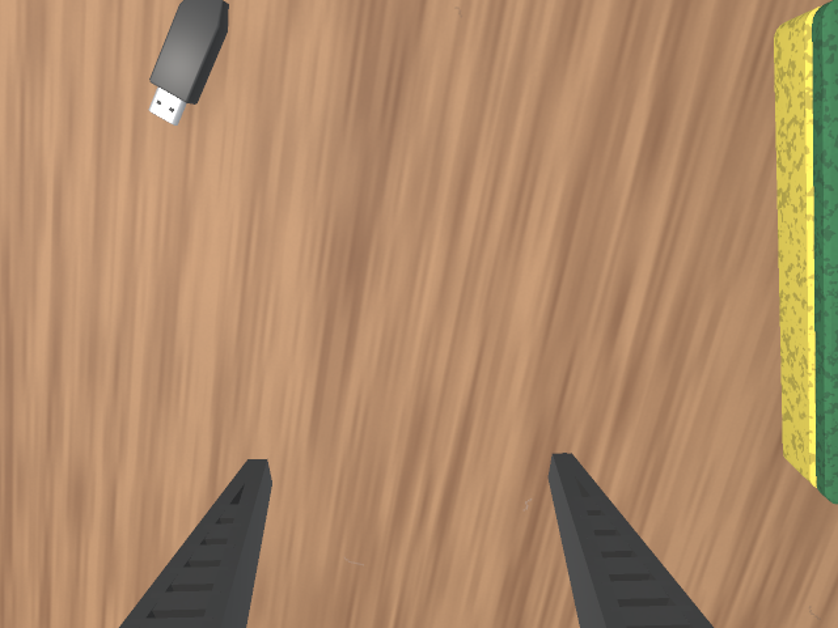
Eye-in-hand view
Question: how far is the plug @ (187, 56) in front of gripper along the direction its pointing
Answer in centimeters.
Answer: about 7.6 centimeters

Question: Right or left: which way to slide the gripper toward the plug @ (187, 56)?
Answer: left

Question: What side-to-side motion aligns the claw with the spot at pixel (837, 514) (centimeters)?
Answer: right: 12.1 centimeters

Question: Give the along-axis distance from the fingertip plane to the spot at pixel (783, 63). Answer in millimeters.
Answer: about 58 millimeters

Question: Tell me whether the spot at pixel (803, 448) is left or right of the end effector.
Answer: right

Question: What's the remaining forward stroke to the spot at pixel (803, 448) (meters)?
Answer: about 0.017 meters

